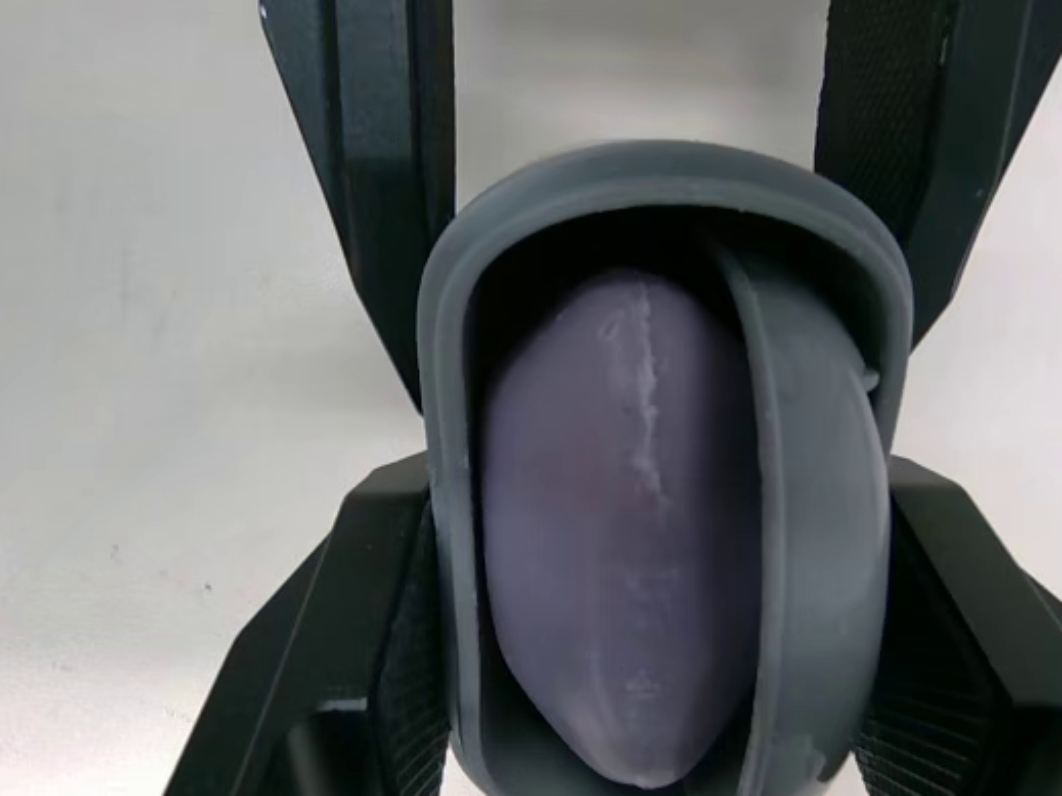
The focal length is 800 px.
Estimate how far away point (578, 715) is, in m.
0.062
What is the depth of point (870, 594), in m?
0.060
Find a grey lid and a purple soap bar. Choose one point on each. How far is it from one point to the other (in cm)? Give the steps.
Grey lid: at (827, 359), depth: about 6.2 cm
Purple soap bar: at (623, 485), depth: about 5.7 cm
Offset in the image plane: about 1.9 cm
Depth offset = 6.2 - 5.7 = 0.5 cm
Distance = sqrt(offset in the image plane^2 + depth offset^2) = sqrt(1.9^2 + 0.5^2) = 2.0 cm
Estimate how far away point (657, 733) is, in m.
0.061
